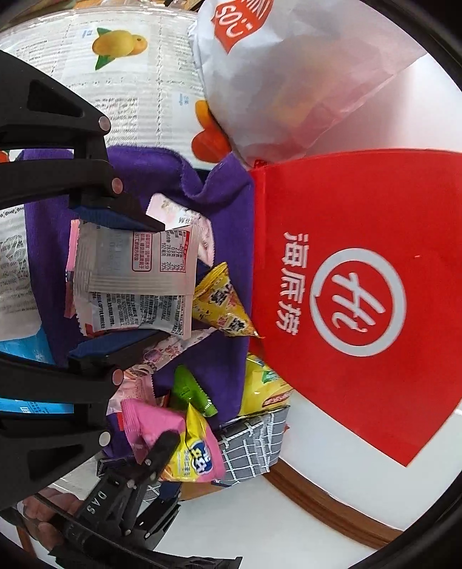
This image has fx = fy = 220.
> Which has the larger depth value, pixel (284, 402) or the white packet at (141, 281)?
Pixel (284, 402)
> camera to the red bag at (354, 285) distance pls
136 millimetres
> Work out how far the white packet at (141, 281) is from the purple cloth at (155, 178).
108 millimetres
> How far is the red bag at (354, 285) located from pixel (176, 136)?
213 millimetres
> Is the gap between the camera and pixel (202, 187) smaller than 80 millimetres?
Nope
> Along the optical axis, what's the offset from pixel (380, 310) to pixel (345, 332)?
28 millimetres
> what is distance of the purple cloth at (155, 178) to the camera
165 millimetres
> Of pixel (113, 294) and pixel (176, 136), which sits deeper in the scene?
Pixel (176, 136)
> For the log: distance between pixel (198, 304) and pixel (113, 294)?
125 millimetres
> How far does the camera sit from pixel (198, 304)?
216 millimetres
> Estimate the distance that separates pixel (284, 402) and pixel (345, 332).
260 millimetres
